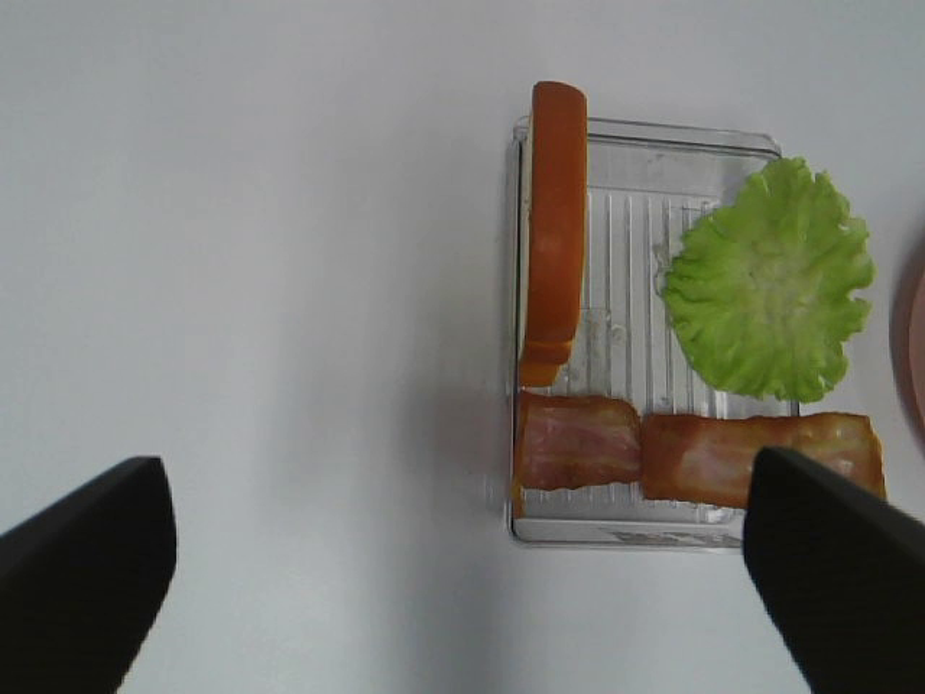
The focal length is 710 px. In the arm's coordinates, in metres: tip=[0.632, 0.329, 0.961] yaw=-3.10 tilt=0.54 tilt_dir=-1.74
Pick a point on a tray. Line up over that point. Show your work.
Tray: at (656, 177)
Spot straight below the gripper: (389, 458)
Error right in the image ≈ 0.137 m
Error up in the image ≈ 0.148 m
Image right, in the arm's axes = (cos(yaw), sin(yaw)) = (cos(-3.10), sin(-3.10)) = (-0.999, -0.042)
Image up, in the arm's axes = (-sin(yaw), cos(yaw)) = (0.042, -0.999)
Move = error right × image right + error up × image up = 0.137 × (-0.999, -0.042) + 0.148 × (0.042, -0.999) = (-0.131, -0.154) m
Goal = tip + move = (0.632, 0.329) + (-0.131, -0.154) = (0.501, 0.175) m
Length of the move = √((-0.131)² + (-0.154)²) = 0.202 m
Already lined up (within 0.02 m)? 0.202 ≥ 0.02, so no
